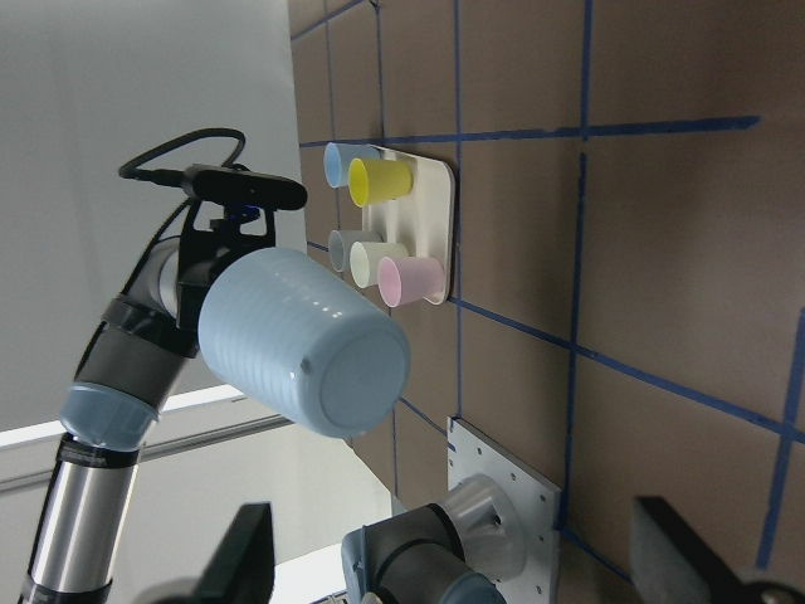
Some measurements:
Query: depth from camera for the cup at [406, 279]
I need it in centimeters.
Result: 86.2cm
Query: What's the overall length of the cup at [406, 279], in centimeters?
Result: 10.2cm
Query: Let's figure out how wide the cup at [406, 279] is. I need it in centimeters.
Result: 6.7cm
